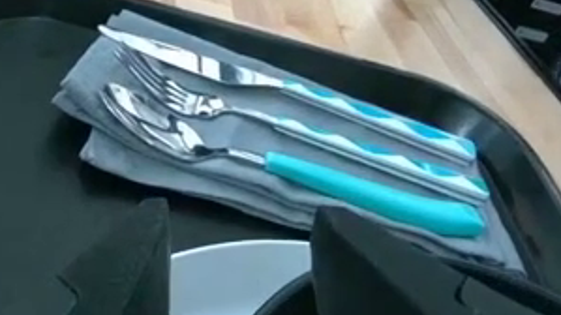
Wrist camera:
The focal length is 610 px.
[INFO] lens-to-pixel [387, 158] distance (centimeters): 34
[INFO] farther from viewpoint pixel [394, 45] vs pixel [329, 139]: pixel [394, 45]
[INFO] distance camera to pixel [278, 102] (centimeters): 36
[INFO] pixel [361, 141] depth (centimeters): 36
